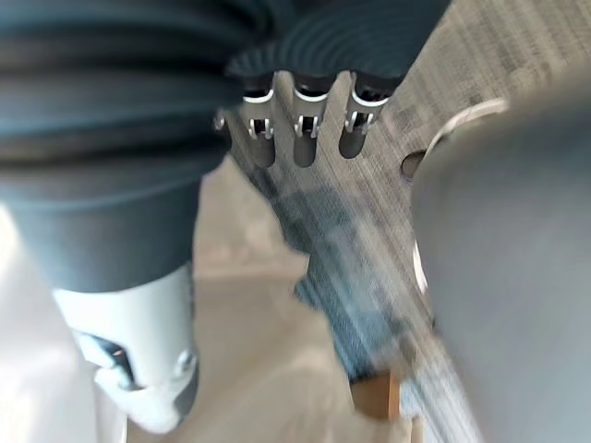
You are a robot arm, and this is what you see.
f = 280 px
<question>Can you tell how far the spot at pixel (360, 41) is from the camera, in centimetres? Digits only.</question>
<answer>6.8</answer>
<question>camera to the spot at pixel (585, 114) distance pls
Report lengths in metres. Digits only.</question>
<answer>0.092</answer>
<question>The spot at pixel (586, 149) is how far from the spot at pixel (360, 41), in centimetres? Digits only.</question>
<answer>8.7</answer>
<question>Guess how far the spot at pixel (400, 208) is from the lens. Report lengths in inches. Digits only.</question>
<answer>24.9</answer>
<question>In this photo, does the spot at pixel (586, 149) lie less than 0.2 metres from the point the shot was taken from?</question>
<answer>yes</answer>
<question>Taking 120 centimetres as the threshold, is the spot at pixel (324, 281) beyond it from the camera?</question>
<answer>no</answer>
